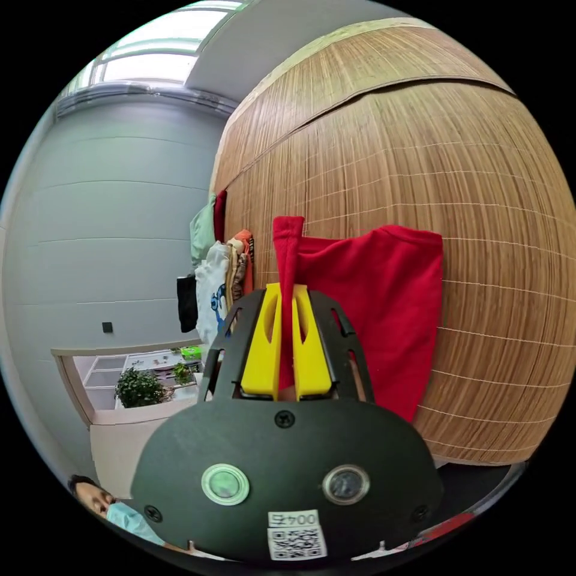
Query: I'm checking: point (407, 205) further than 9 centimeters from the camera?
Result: Yep
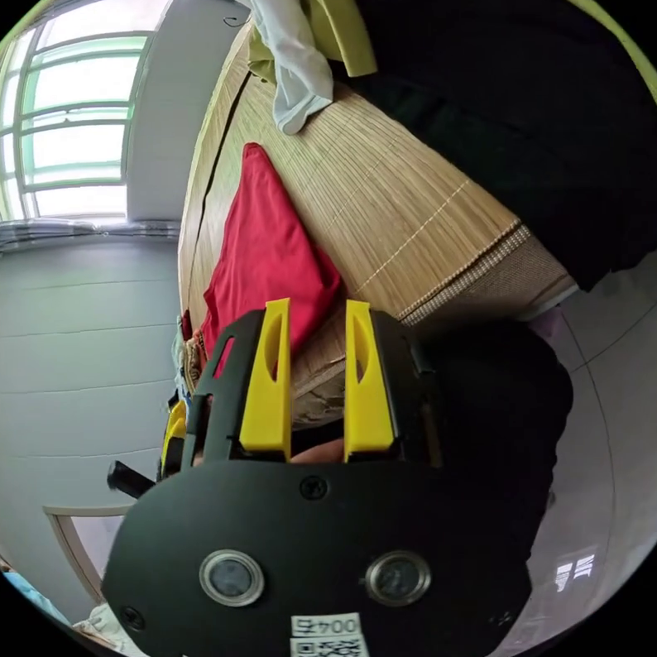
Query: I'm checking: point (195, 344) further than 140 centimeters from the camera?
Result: Nope
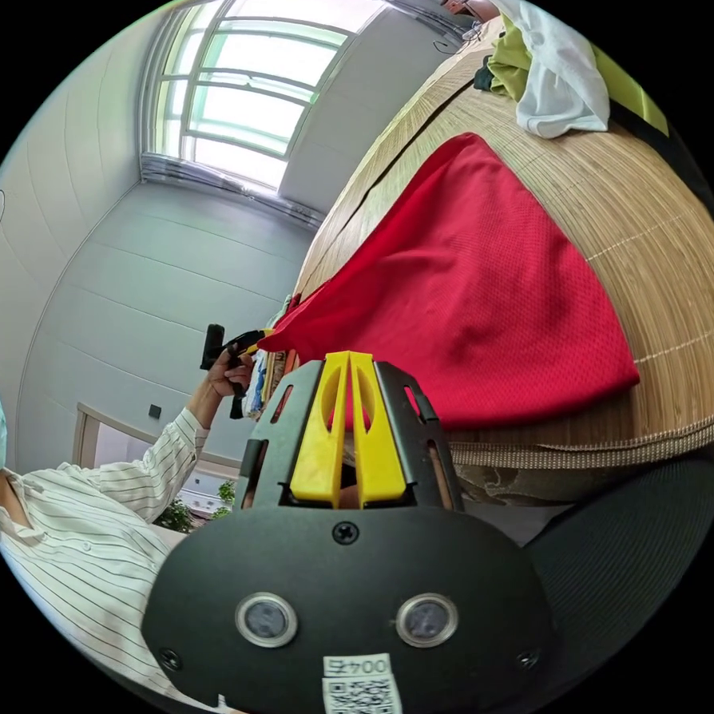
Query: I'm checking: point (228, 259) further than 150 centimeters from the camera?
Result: Yep
